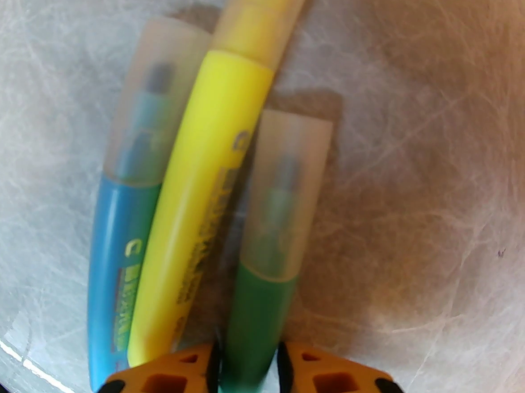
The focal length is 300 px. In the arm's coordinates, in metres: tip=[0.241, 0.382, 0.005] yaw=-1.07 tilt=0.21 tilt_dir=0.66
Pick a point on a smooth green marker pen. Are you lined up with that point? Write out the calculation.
Smooth green marker pen: pixel (293, 143)
Going straight down, the gripper lands at: (248, 344)
Error right in the picture ≈ 0.010 m
Error up in the picture ≈ 0.065 m
Picture right, in the arm's axes = (cos(yaw), sin(yaw)) = (cos(-1.07), sin(-1.07)) = (0.480, -0.877)
Picture up, in the arm's axes = (-sin(yaw), cos(yaw)) = (0.877, 0.480)
Move = error right · picture right + error up · picture up = 0.010 · (0.480, -0.877) + 0.065 · (0.877, 0.480) = (0.062, 0.022) m
Target = tip + move = (0.241, 0.382) + (0.062, 0.022) = (0.303, 0.404) m
Distance to move = √(0.062² + 0.022²) = 0.066 m
Lined up (within 0.02 m)? 0.066 ≥ 0.02, so no
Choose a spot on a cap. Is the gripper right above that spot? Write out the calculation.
Cap: pixel (172, 47)
Going straight down, the gripper lands at: (248, 344)
Error right in the picture ≈ -0.015 m
Error up in the picture ≈ 0.087 m
Picture right, in the arm's axes = (cos(yaw), sin(yaw)) = (cos(-1.07), sin(-1.07)) = (0.480, -0.877)
Picture up, in the arm's axes = (-sin(yaw), cos(yaw)) = (0.877, 0.480)
Move = error right · picture right + error up · picture up = -0.015 · (0.480, -0.877) + 0.087 · (0.877, 0.480) = (0.069, 0.055) m
Target = tip + move = (0.241, 0.382) + (0.069, 0.055) = (0.310, 0.437) m
Distance to move = √(0.069² + 0.055²) = 0.088 m
Lined up (within 0.02 m)? 0.088 ≥ 0.02, so no
